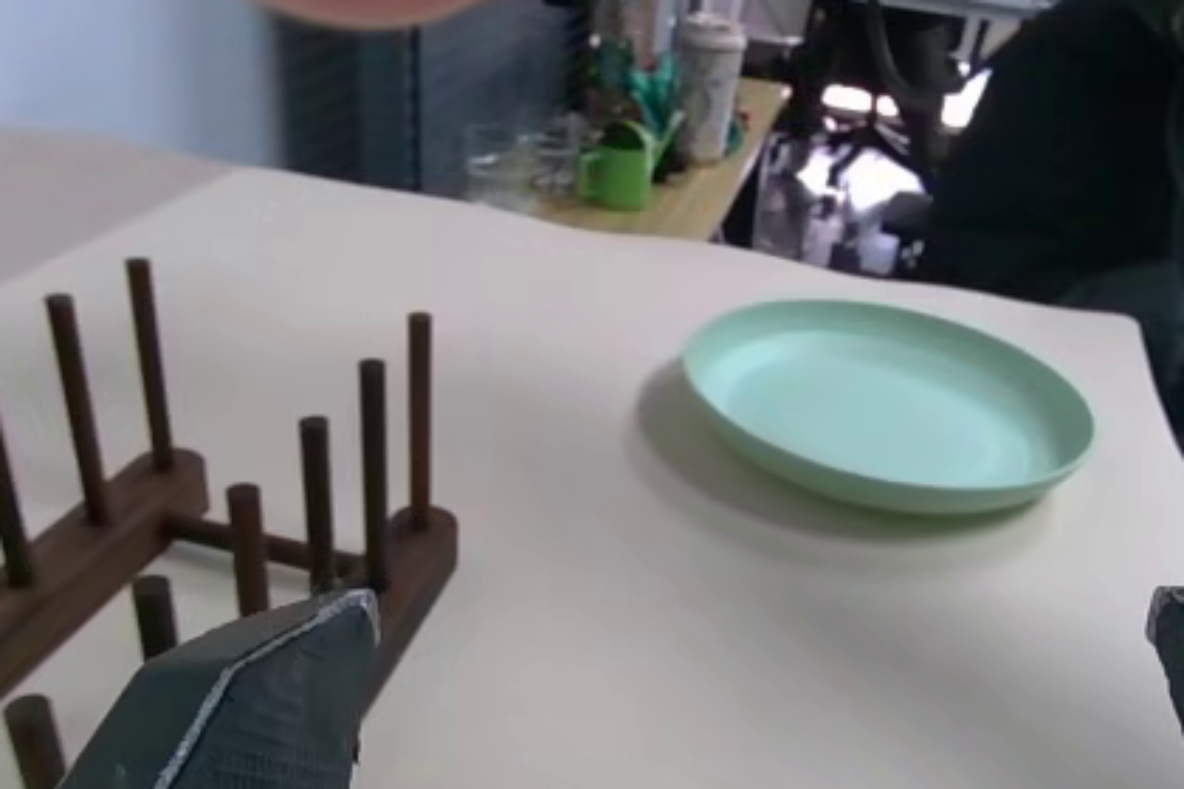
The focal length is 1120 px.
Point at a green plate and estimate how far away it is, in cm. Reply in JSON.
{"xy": [889, 404], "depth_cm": 55.1}
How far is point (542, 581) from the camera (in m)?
0.404
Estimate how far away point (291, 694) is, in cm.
8.4
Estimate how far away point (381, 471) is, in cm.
33.4
